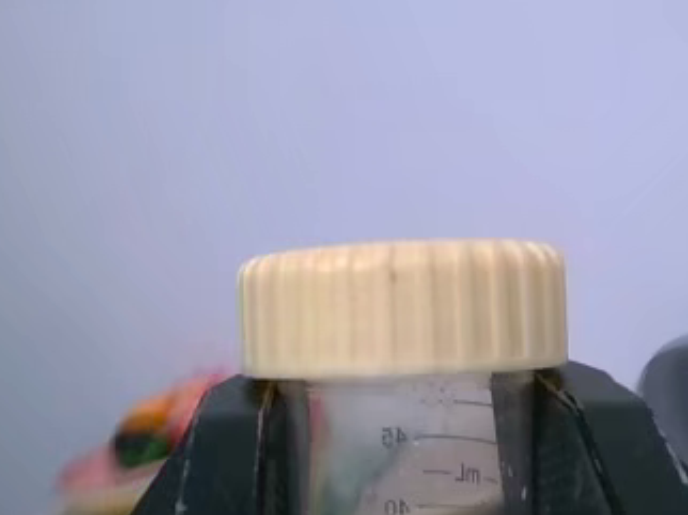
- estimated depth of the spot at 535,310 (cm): 8
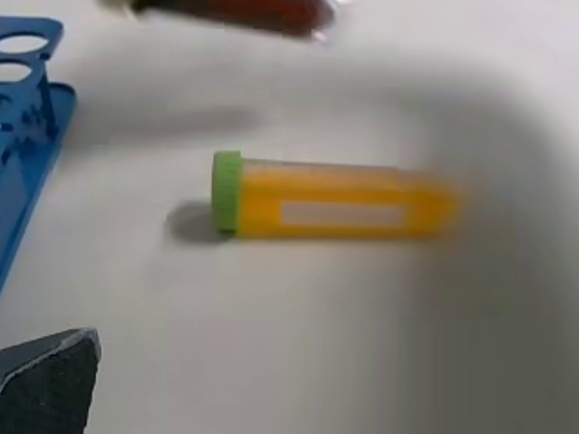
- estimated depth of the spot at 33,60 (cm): 29
